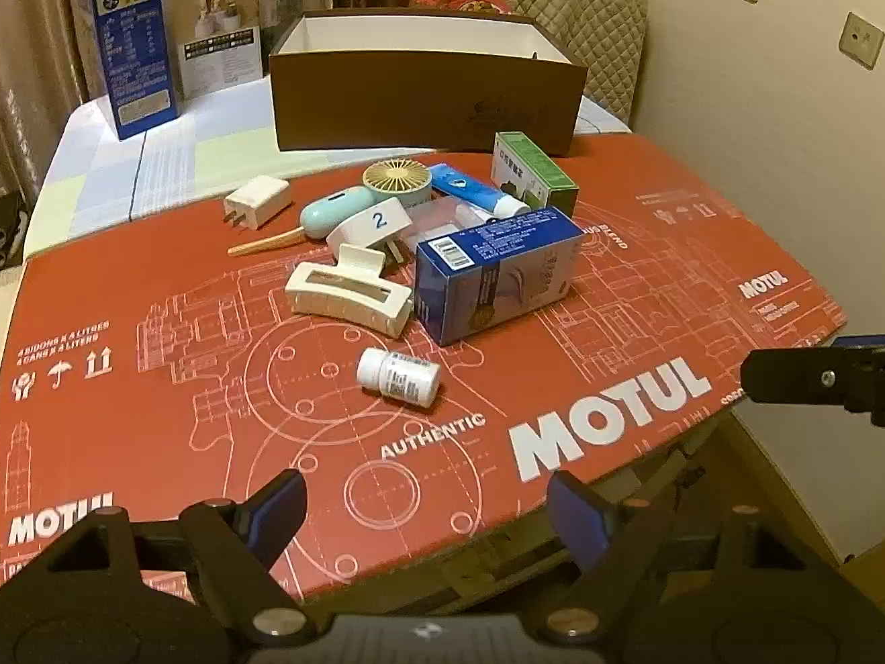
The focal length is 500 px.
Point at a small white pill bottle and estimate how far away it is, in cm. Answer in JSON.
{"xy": [399, 377], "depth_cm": 29.7}
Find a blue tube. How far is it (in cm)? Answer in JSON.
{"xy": [475, 189], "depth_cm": 45.7}
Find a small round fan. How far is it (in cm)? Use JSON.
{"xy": [398, 182], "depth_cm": 42.8}
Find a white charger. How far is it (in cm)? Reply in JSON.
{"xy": [258, 201], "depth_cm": 41.5}
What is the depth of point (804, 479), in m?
0.97
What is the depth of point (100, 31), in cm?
41.2
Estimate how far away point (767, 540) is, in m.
0.07
